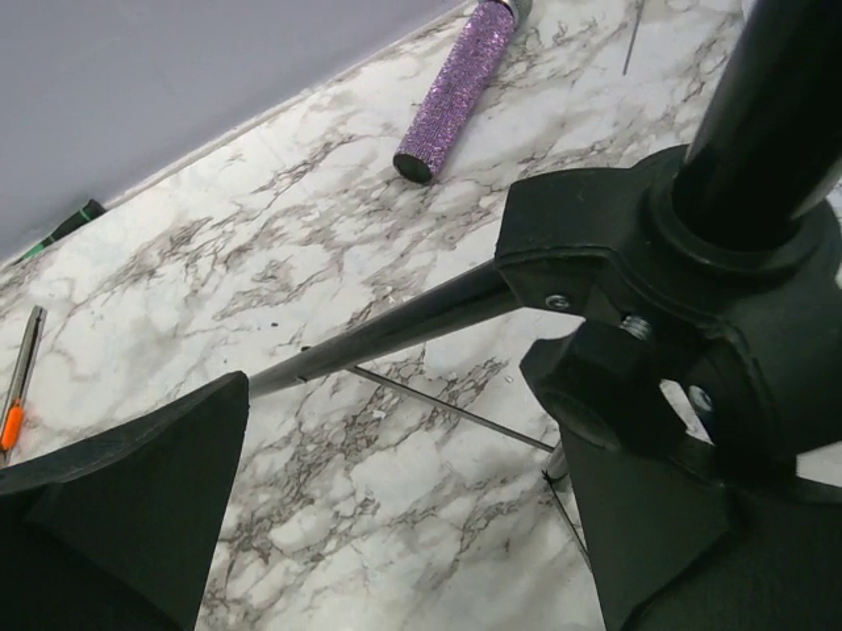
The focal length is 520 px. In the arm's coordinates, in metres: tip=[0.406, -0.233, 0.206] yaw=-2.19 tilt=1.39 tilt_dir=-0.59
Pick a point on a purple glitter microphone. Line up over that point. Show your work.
Purple glitter microphone: at (475, 58)
Spot straight below the gripper: (451, 505)
Error right in the picture: about 0.033 m
Error up in the picture: about 0.354 m
Picture right, in the arm's axes = (cos(yaw), sin(yaw)) = (cos(-2.19), sin(-2.19)) = (-0.580, -0.814)
Picture up, in the arm's axes = (-sin(yaw), cos(yaw)) = (0.814, -0.580)
Move = error right * picture right + error up * picture up = 0.033 * (-0.580, -0.814) + 0.354 * (0.814, -0.580) = (0.269, -0.232) m
Goal = tip + move = (0.406, -0.233) + (0.269, -0.232) = (0.675, -0.465) m
Distance to move = sqrt(0.269^2 + (-0.232)^2) = 0.355 m
Lined up before the move (within 0.02 m)? 0.355 >= 0.02, so no
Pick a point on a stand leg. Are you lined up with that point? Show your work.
Stand leg: at (478, 296)
Spot straight below the gripper: (451, 505)
Error right in the picture: about 0.024 m
Error up in the picture: about 0.008 m
Picture right, in the arm's axes = (cos(yaw), sin(yaw)) = (cos(-2.19), sin(-2.19)) = (-0.580, -0.814)
Picture up, in the arm's axes = (-sin(yaw), cos(yaw)) = (0.814, -0.580)
Move = error right * picture right + error up * picture up = 0.024 * (-0.580, -0.814) + 0.008 * (0.814, -0.580) = (-0.007, -0.024) m
Goal = tip + move = (0.406, -0.233) + (-0.007, -0.024) = (0.399, -0.257) m
Distance to move = sqrt((-0.007)^2 + (-0.024)^2) = 0.025 m
Lined up (within 0.02 m)? 0.025 >= 0.02, so no
